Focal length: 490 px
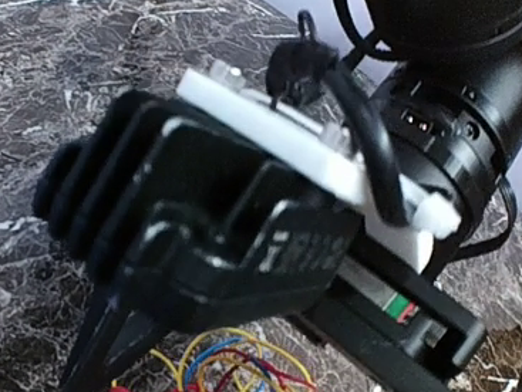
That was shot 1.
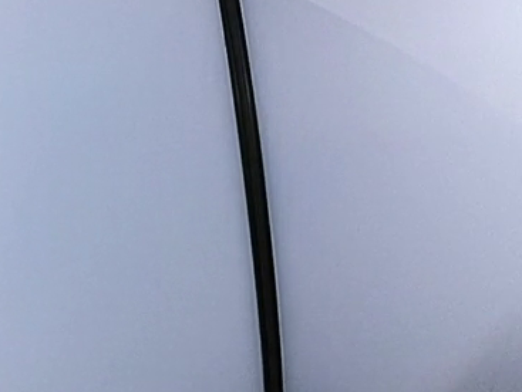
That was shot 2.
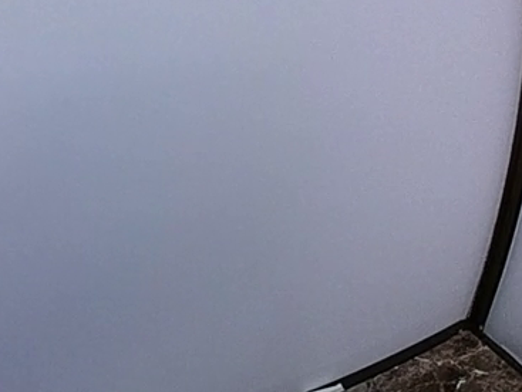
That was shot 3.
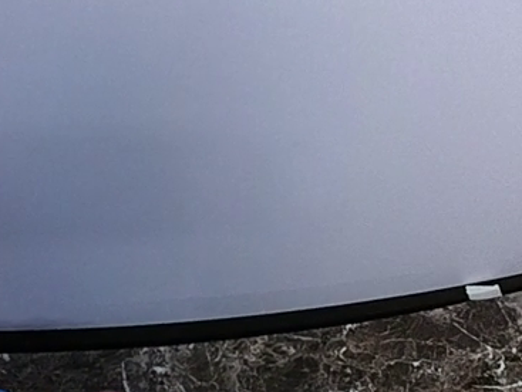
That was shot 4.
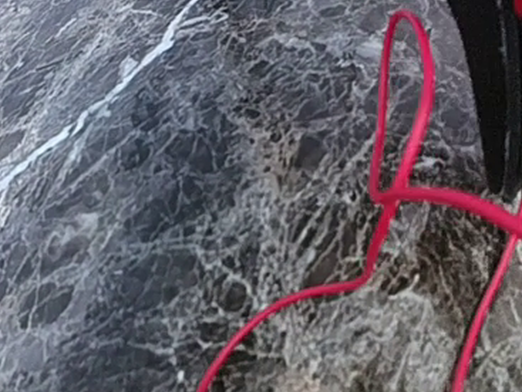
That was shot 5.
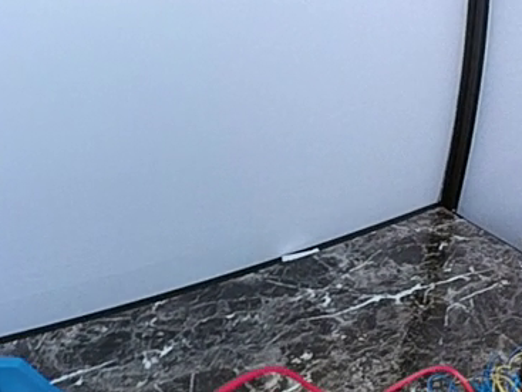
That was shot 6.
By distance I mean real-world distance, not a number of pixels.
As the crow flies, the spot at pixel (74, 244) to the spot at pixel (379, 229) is 51.2 cm.
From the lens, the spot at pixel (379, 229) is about 83.2 cm away.
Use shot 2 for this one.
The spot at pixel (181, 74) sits 82.0 cm from the camera.
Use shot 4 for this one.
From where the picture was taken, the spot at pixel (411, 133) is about 40.9 cm away.
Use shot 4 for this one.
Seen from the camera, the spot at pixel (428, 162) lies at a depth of 44.5 cm.
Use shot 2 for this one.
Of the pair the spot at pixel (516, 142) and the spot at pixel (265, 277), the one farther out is the spot at pixel (265, 277).
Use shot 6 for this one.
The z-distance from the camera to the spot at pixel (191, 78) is 55.1 cm.
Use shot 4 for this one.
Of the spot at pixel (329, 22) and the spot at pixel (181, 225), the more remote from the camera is the spot at pixel (181, 225).
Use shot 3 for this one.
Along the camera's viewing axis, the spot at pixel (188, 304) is 57.0 cm out.
